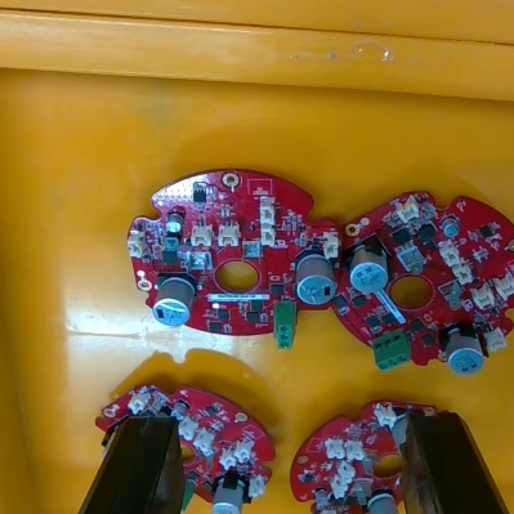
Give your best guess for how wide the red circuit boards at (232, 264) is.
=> Maybe 0.090 metres.
